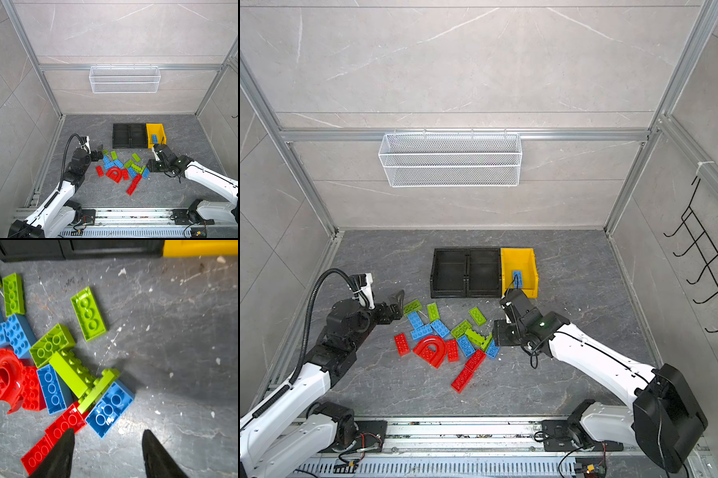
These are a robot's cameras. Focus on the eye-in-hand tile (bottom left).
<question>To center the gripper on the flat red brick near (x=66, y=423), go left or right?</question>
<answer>My answer: left.</answer>
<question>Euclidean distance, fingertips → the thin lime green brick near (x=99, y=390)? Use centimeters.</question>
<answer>The thin lime green brick near (x=99, y=390) is 6.5 centimeters away.</answer>
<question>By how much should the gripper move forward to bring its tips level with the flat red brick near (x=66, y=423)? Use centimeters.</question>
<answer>Around 6.6 centimeters to go.</answer>
